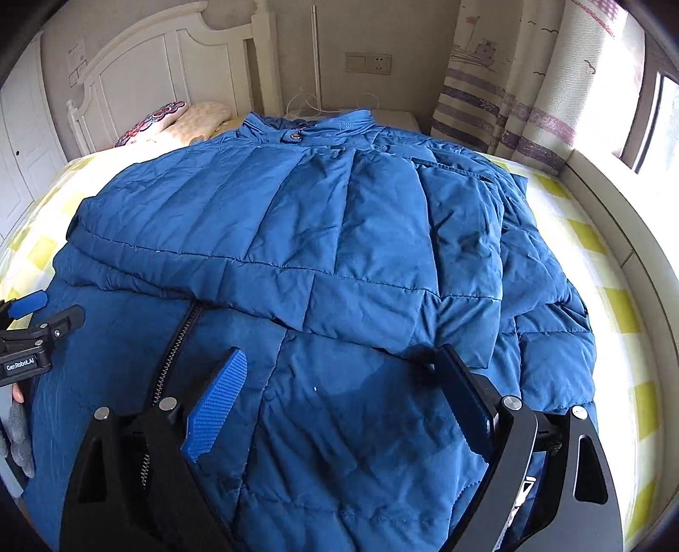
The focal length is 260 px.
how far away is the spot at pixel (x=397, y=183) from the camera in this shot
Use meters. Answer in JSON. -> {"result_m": 0.141}
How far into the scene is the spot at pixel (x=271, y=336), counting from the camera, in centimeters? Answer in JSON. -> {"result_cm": 12.7}
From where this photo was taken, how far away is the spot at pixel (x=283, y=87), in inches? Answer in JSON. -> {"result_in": 32.4}
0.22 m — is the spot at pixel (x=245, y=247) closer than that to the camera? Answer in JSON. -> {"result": true}
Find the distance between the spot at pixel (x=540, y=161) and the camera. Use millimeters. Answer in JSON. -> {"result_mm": 308}
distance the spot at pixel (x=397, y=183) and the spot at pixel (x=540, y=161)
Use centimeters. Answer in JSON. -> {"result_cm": 37.3}
